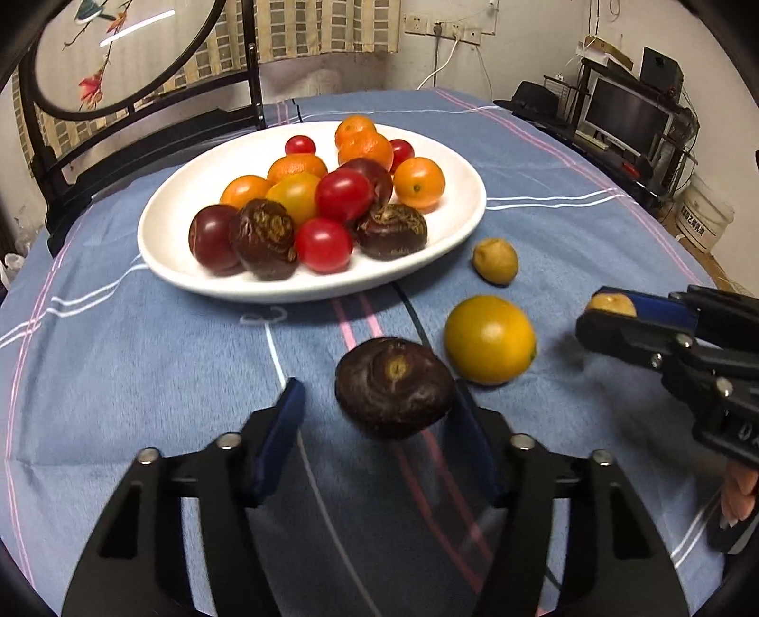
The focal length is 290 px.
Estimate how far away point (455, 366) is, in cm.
11.8
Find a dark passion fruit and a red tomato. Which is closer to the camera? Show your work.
Dark passion fruit: at (393, 386), depth ≈ 10.0 cm
Red tomato: at (322, 240), depth ≈ 13.9 cm
Depths: 10.0 < 13.9
Answer: dark passion fruit
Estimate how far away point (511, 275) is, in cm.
15.5
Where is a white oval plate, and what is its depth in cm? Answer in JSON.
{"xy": [196, 185], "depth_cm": 20.5}
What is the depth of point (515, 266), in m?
0.155
